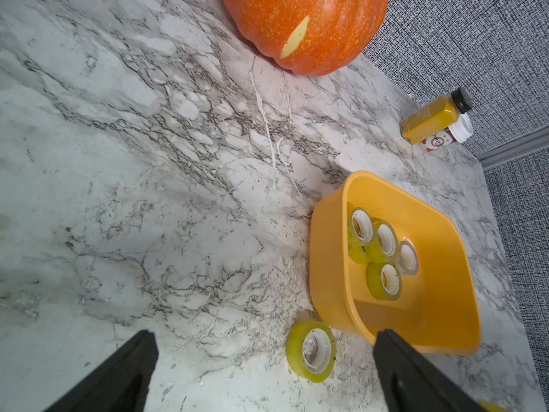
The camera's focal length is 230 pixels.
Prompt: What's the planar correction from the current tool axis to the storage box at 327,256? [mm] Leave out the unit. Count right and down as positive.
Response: [62, 46]

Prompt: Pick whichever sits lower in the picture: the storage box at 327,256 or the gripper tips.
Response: the gripper tips

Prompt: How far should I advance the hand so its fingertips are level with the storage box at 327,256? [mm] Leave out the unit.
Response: 111

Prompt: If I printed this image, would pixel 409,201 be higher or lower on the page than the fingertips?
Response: higher

